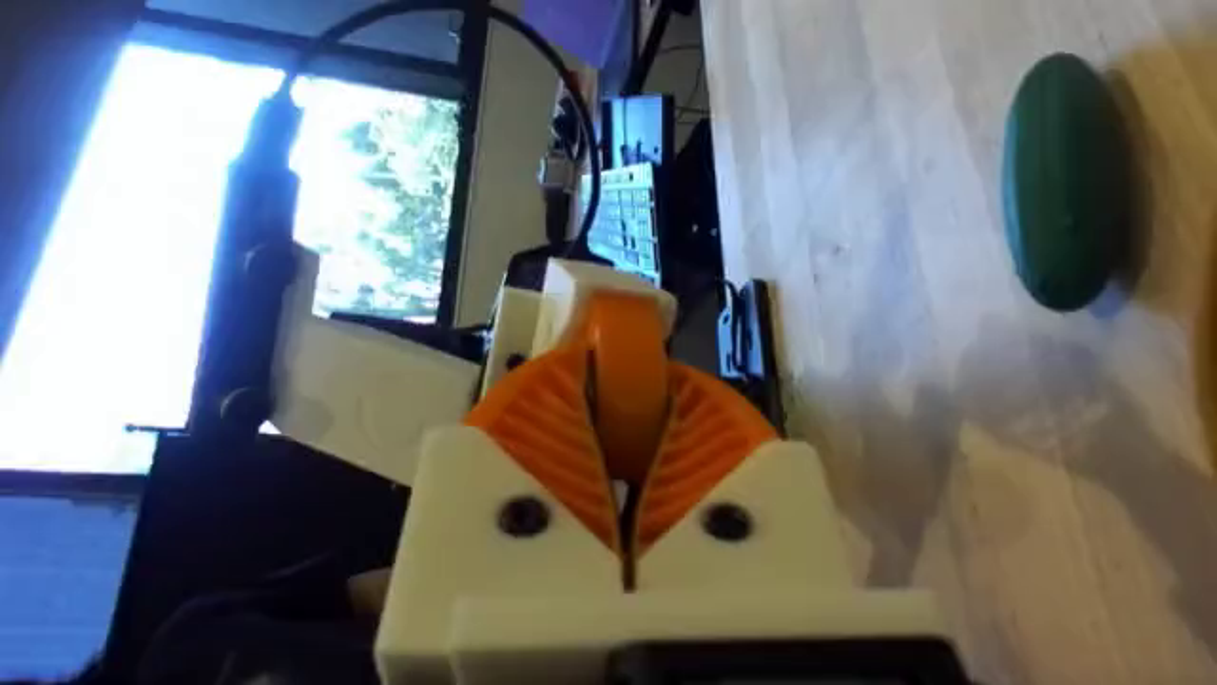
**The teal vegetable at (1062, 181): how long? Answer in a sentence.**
End to end, the teal vegetable at (1062, 181) spans about 8.7 cm.

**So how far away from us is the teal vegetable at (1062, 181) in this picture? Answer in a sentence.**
The teal vegetable at (1062, 181) appears at a camera distance of 21.8 cm.

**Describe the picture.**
A white gripper with ribbed orange fingers is beside a pale tabletop holding a green oval object, with a keyboard and a bright window in the background.

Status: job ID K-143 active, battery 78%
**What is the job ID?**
K-143

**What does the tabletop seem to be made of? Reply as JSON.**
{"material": "wood"}

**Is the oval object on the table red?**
No, it is green.

